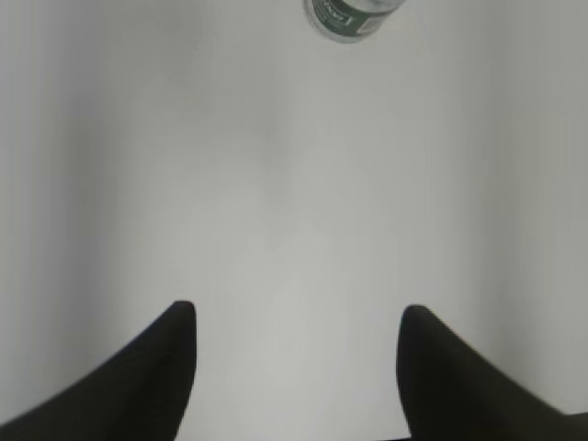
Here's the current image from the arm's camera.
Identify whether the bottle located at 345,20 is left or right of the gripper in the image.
right

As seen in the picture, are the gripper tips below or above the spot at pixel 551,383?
above

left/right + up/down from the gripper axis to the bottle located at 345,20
right 1.2 in and up 3.1 in

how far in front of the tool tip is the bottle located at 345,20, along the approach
9.2 in

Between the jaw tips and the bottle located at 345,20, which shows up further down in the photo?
the jaw tips

